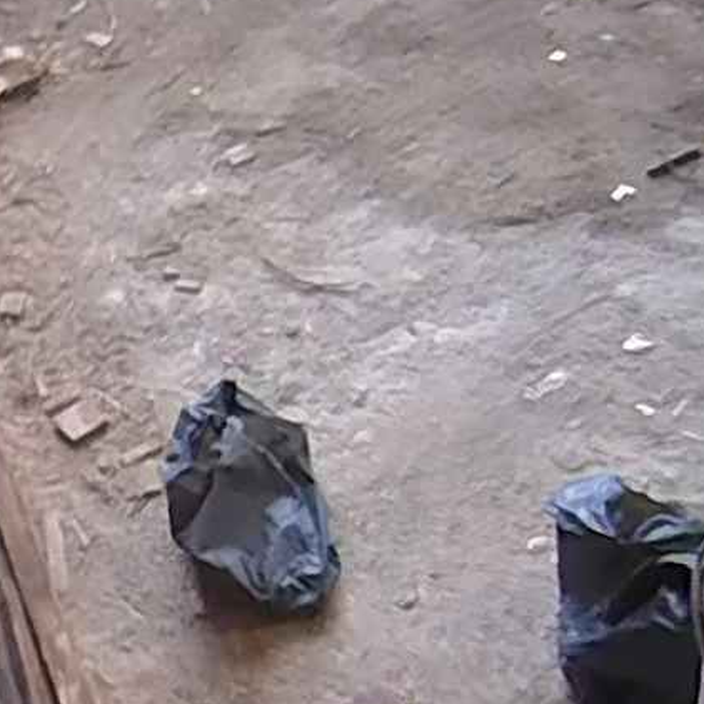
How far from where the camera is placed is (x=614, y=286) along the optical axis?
1333 millimetres

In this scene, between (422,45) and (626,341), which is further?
(422,45)

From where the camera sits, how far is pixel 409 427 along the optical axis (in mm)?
1180

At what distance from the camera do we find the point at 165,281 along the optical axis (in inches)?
53.57

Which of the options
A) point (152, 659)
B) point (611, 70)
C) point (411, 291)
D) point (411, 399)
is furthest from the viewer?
point (611, 70)

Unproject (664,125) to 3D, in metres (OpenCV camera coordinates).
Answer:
(0.404, -0.291, 1.516)

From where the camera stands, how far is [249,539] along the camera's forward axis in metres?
1.02

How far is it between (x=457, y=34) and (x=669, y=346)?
65.6 cm

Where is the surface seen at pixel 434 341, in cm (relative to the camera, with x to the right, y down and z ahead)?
(9.3, -1.1, 127.6)

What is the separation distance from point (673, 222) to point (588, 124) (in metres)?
0.21

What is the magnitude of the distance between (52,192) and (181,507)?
66.6 cm

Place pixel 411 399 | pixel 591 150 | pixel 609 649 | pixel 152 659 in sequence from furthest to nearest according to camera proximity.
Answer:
1. pixel 591 150
2. pixel 411 399
3. pixel 152 659
4. pixel 609 649

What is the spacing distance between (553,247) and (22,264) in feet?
2.20

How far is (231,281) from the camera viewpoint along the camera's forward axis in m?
1.37

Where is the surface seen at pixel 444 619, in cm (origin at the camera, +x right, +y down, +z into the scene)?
(8.7, 25.4, 102.2)

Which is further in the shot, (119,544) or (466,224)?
(466,224)

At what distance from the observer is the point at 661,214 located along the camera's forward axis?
140.6 cm

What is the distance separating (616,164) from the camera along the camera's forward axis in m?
1.47

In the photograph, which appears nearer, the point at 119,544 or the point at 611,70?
the point at 119,544

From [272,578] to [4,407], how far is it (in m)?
0.41

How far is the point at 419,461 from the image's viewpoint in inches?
45.36

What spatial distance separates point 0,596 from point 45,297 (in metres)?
0.46

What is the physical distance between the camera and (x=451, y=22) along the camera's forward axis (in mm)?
1702
